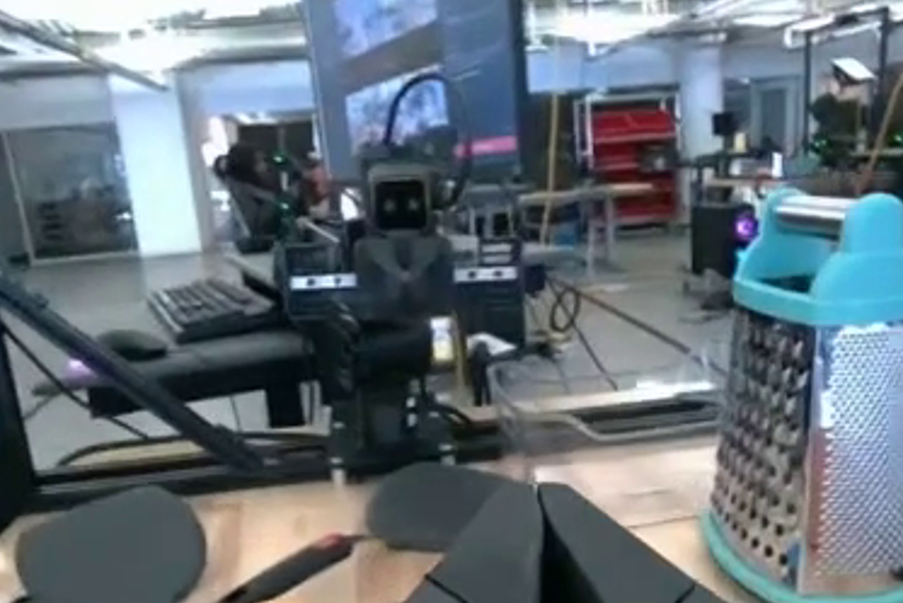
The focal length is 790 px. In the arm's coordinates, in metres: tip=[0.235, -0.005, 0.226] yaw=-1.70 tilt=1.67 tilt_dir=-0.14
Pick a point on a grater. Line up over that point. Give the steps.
Grater: at (826, 403)
Spot straight below the gripper: below the picture
Error right in the picture ~ 0.192 m
Error up in the picture ~ 0.333 m
Picture right, in the arm's axes = (cos(yaw), sin(yaw)) = (cos(-1.70), sin(-1.70)) = (-0.129, -0.992)
Picture up, in the arm's axes = (-sin(yaw), cos(yaw)) = (0.992, -0.129)
Move = error right * picture right + error up * picture up = 0.192 * (-0.129, -0.992) + 0.333 * (0.992, -0.129) = (0.306, -0.233) m
Target = tip + move = (0.235, -0.005) + (0.306, -0.233) = (0.541, -0.238) m
Length of the move = sqrt(0.306**2 + (-0.233)**2) = 0.385 m
Already lined up (within 0.02 m)? 0.385 >= 0.02, so no
